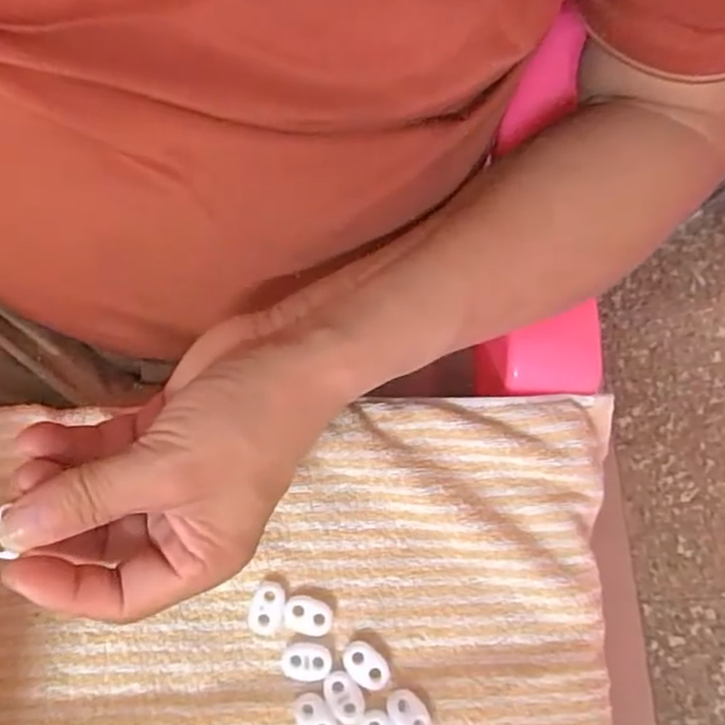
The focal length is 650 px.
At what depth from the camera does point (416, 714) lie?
11.53 inches

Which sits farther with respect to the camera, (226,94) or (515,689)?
(515,689)

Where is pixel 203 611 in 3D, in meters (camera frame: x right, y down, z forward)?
(-0.074, 0.114, 0.301)

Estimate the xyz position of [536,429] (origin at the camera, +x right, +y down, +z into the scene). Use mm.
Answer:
(85, 32, 323)

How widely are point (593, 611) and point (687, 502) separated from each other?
0.595 metres

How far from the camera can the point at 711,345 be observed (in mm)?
869

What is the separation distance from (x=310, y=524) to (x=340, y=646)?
56 millimetres

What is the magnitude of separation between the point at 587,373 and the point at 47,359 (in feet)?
0.985

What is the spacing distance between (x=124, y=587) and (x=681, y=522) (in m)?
0.767

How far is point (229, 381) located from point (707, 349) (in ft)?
2.666

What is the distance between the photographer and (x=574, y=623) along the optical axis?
0.312m

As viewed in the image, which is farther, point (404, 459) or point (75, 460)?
point (404, 459)

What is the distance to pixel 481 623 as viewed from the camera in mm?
311

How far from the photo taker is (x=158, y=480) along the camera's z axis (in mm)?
219

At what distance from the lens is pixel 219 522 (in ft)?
0.781

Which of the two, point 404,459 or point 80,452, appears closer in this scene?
point 80,452

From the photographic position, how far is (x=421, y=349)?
258mm

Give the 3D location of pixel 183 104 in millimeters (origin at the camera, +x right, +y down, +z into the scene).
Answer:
(-71, -102, 250)

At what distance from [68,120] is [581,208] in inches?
8.59

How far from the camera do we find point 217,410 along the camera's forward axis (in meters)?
0.223

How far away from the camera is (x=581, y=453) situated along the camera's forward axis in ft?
1.051
